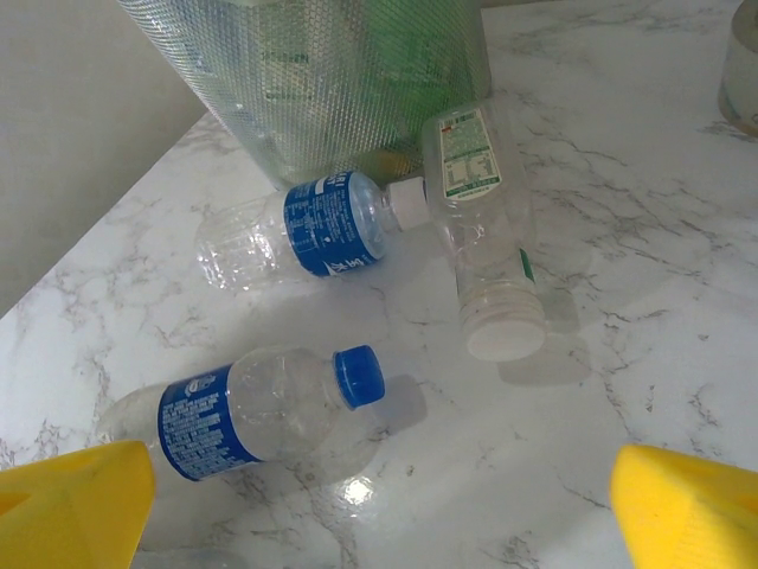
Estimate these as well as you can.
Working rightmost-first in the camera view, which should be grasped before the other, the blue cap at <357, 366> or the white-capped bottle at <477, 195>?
the white-capped bottle
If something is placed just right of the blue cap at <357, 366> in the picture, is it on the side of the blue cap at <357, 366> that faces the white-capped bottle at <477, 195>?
yes
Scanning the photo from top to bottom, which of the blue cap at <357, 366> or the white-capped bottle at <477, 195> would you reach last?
the blue cap
